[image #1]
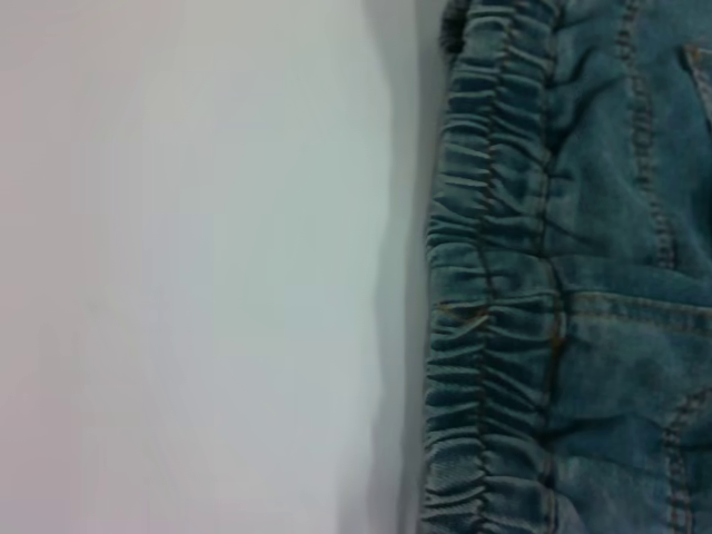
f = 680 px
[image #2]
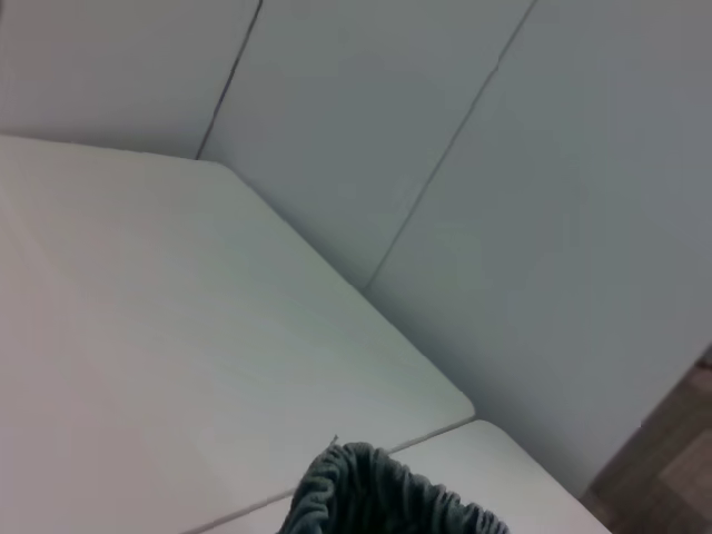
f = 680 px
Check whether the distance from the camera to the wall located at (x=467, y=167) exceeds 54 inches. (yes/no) No.
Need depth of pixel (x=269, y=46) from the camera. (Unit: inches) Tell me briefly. 38.6 inches from the camera.
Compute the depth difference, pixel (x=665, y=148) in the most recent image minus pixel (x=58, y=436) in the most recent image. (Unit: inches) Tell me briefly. Close to 7.3 inches.
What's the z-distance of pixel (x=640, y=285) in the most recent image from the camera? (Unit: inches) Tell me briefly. About 27.9 inches.
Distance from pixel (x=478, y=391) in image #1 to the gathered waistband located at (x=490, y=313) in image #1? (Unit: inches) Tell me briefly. roughly 1.0 inches
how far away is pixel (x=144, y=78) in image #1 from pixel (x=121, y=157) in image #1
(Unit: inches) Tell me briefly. Somewhere around 1.1 inches.
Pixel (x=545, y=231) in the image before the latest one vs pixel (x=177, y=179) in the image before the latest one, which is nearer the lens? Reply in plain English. Pixel (x=177, y=179) in the image before the latest one, by the look of it.
